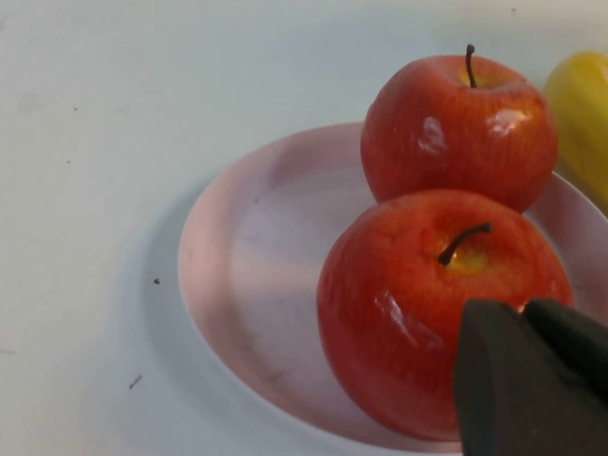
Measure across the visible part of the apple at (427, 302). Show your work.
Physical size ≈ 7.9 cm
Edges: (349, 395), (508, 208)
Size in pixels = sqrt((508 - 349)^2 + (395 - 208)^2) = 245 px
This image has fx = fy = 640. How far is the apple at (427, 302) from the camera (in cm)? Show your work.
Distance = focal length * physical size / size in pixels = 640 * 7.9 / 245 = 20.6 cm
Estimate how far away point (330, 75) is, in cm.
40.3
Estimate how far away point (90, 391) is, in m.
0.24
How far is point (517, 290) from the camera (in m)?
0.18
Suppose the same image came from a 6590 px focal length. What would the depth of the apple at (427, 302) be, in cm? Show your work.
Distance = focal length * physical size / size in pixels = 6590 * 7.9 / 245 = 212.5 cm
